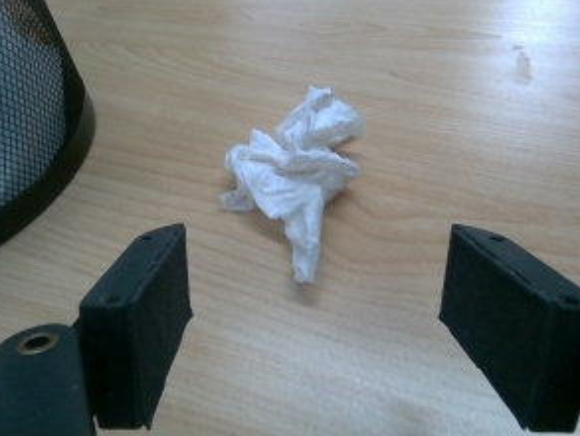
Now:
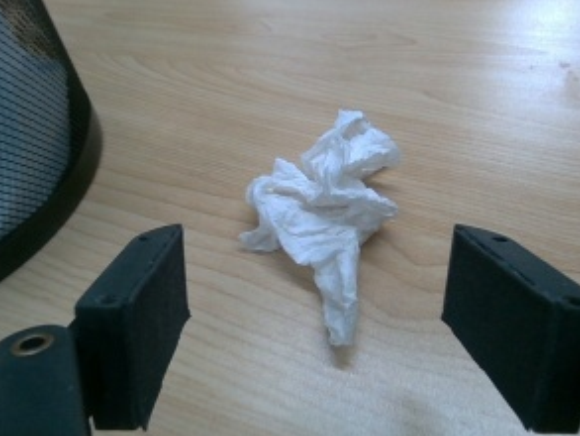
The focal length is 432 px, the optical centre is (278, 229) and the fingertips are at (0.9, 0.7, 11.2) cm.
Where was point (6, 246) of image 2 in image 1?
[7, 214]
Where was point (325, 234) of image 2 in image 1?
[294, 192]
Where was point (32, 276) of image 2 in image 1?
[32, 238]
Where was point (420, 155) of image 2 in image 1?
[383, 127]
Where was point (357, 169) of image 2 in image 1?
[324, 137]
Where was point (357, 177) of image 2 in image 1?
[325, 144]
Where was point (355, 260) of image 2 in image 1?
[319, 211]
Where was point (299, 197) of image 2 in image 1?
[273, 162]
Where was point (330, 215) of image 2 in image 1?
[301, 179]
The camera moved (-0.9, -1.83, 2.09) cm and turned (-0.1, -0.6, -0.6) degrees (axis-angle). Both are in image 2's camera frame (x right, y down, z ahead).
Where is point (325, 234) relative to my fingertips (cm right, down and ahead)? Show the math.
In image 1: (294, 192)
Lens distortion: small
Corrected for the turn = (294, 192) rotated by (0.1, 0.6, 0.6) degrees = (299, 191)
Parallax in y = 191 - 234 = -43 px
Pixels from centre = 191 - 229 = -38 px
Depth = (focal length · move down - pixels from centre · move ahead) / parallax = (432 · (-1.83) - (-38) · 2.09) / (-43) = (-790.56 - (-79.42)) / (-43) = -711.14 / (-43) = 16.5 cm
Right of the camera = (x - centre x) · depth / focal length = (325 - 278) · 16.5 / 432 = 1.8 cm
Down from the camera = (y - centre y) · depth / focal length = (234 - 229) · 16.5 / 432 = 0.2 cm
From the fingertips = (right, down, depth) - fingertips = (1.8, 0.2, 16.5) - (0.9, 0.7, 11.2) = (0.9, -0.5, 5.3) cm
Between the fingers? no
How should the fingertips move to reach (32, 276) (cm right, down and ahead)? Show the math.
In image 1: (32, 238)
Lens distortion: small
Corrected for the turn = (32, 238) rotated by (0.1, 0.6, 0.6) degrees = (38, 235)
Parallax in y = 235 - 276 = -41 px
Pixels from centre = 235 - 229 = 6 px
Depth = (focal length · move down - pixels from centre · move ahead) / parallax = (432 · (-1.83) - 6 · 2.09) / (-41) = (-790.56 - 12.54) / (-41) = -803.1 / (-41) = 19.6 cm
Right of the camera = (x - centre x) · depth / focal length = (32 - 278) · 19.6 / 432 = -11.2 cm
Down from the camera = (y - centre y) · depth / focal length = (276 - 229) · 19.6 / 432 = 2.1 cm
From the fingertips = (right, down, depth) - fingertips = (-11.2, 2.1, 19.6) - (0.9, 0.7, 11.2) = (-12.1, 1.4, 8.4) cm
Between the fingers? no
